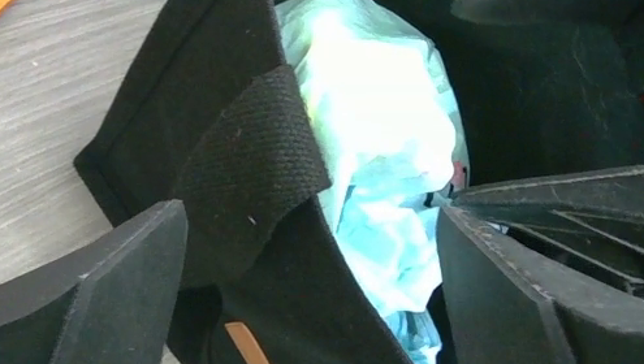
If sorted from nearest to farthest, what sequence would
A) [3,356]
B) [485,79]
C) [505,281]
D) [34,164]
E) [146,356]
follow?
[3,356], [505,281], [146,356], [485,79], [34,164]

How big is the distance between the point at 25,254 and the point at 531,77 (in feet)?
1.131

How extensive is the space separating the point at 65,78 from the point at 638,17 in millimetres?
386

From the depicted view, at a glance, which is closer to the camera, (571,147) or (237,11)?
(237,11)

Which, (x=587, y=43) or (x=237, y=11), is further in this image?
(x=587, y=43)

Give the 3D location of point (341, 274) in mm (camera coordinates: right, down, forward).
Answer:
(6, 27, 167)

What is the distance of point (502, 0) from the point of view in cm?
23.4

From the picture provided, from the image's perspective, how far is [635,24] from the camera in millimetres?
238

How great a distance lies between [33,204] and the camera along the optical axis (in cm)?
39.3

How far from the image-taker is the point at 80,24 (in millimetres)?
446

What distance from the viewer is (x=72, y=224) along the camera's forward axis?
1.319 feet

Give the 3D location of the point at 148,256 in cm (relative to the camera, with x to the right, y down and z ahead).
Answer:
(-3.8, 1.6, 12.5)

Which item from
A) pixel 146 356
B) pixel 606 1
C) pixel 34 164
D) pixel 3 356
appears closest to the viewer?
pixel 3 356

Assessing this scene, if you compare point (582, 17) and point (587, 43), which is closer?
point (582, 17)

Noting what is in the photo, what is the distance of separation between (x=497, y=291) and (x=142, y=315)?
0.238ft

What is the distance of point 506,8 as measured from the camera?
0.784 ft

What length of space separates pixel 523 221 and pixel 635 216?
4.5 centimetres

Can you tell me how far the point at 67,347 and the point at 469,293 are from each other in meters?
0.081

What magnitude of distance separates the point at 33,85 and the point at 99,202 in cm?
10.8

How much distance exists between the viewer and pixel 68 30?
439 millimetres

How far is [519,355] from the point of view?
0.096m

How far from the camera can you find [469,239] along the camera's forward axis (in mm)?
124

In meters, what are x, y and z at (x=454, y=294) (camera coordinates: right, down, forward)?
(0.032, 0.027, 0.137)
